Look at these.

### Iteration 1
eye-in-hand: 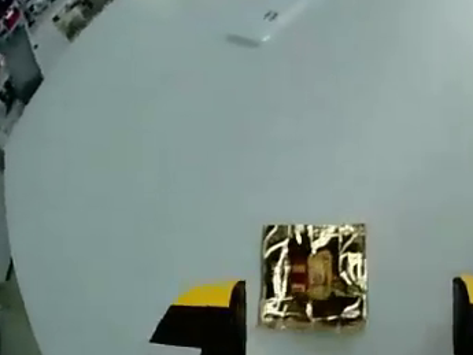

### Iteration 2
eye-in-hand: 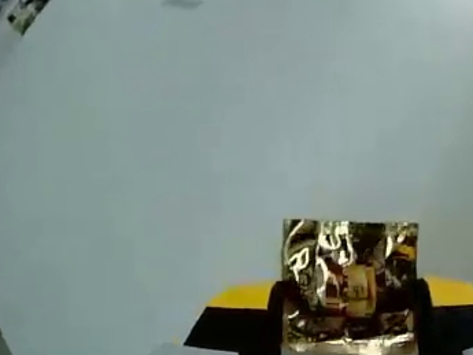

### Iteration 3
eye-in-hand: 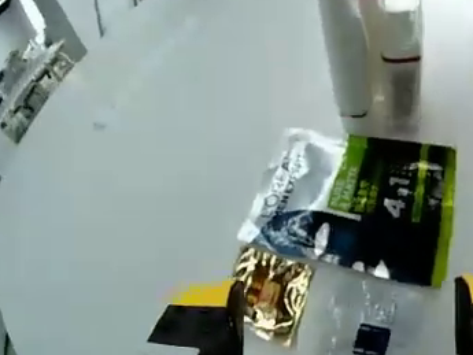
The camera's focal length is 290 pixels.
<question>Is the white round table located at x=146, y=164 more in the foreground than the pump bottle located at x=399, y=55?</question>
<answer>No</answer>
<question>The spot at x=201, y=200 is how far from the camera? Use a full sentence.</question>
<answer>From where the picture was taken, the spot at x=201, y=200 is about 280 mm away.</answer>
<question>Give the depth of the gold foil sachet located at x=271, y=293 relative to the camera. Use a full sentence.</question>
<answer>The gold foil sachet located at x=271, y=293 is at a depth of 204 mm.</answer>
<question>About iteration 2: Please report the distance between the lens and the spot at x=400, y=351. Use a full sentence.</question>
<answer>The spot at x=400, y=351 lies at roughly 92 mm from the camera.</answer>
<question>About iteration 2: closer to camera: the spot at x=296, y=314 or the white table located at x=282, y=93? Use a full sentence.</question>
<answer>Between the spot at x=296, y=314 and the white table located at x=282, y=93, the lens is nearest to the spot at x=296, y=314.</answer>
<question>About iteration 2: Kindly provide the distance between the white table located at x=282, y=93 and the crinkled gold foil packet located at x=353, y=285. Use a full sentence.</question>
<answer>Going straight from the white table located at x=282, y=93 to the crinkled gold foil packet located at x=353, y=285 covers 111 mm.</answer>
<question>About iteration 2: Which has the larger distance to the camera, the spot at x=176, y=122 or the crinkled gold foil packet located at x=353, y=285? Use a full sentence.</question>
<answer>Ranking the spot at x=176, y=122 and the crinkled gold foil packet located at x=353, y=285 by depth, the farther comes out as the spot at x=176, y=122.</answer>
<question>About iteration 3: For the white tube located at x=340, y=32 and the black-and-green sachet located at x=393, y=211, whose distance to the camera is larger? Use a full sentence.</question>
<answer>Of the two, the white tube located at x=340, y=32 and the black-and-green sachet located at x=393, y=211, the farther is the black-and-green sachet.</answer>
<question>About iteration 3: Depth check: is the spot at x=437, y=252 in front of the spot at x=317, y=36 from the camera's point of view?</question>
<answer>Yes</answer>
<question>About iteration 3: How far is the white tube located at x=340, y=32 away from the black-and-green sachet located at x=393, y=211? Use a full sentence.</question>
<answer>In the real scene, the white tube located at x=340, y=32 and the black-and-green sachet located at x=393, y=211 are separated by 133 mm, point to point.</answer>
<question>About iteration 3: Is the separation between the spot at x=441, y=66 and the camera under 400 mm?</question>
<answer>Yes</answer>
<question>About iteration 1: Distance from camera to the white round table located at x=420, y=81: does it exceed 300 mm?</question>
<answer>No</answer>
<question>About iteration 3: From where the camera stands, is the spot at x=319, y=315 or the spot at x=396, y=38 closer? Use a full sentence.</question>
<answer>Checking the spot at x=319, y=315 against the spot at x=396, y=38, the one with less depth is the spot at x=396, y=38.</answer>
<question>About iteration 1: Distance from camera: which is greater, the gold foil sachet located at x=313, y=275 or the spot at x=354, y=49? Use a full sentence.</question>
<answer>Between the spot at x=354, y=49 and the gold foil sachet located at x=313, y=275, the one that lies farther from the camera is the spot at x=354, y=49.</answer>
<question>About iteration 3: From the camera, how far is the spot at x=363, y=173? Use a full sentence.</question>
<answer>The distance between the lens and the spot at x=363, y=173 is 215 mm.</answer>
